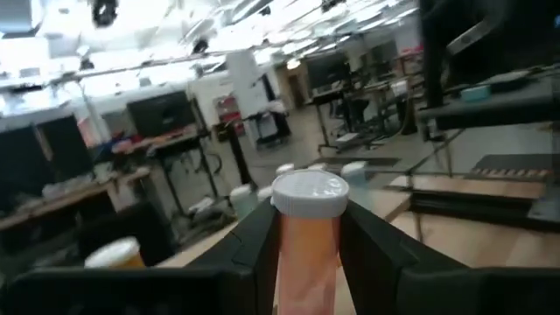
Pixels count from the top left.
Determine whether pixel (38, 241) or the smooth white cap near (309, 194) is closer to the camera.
the smooth white cap near (309, 194)
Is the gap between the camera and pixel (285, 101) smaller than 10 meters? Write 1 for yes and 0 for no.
1
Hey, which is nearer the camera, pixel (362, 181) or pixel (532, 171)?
pixel (362, 181)
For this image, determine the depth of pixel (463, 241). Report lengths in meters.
about 0.47 meters
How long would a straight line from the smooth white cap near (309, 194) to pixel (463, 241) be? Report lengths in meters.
about 0.49 meters
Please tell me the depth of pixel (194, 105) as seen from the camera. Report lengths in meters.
about 3.27 meters
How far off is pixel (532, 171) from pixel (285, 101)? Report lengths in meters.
about 4.02 meters
